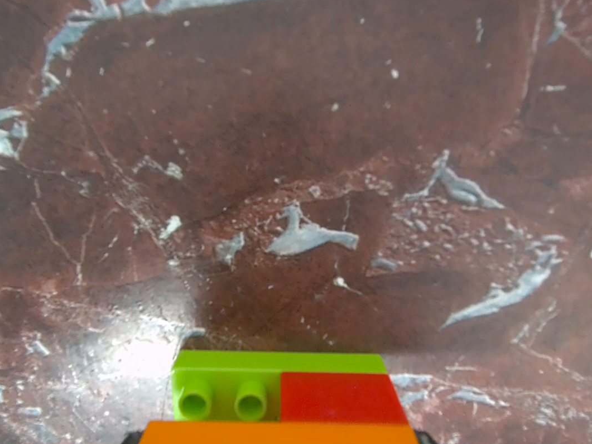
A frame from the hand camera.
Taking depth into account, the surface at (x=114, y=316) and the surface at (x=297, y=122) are 7.8 cm apart.
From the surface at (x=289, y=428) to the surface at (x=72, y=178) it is 8.5 cm.
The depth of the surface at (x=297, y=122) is 10.2 cm.
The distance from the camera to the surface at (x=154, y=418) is 12.2 cm.
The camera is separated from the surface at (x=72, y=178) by 10.3 cm.
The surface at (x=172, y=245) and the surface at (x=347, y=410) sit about 6.4 cm from each other.
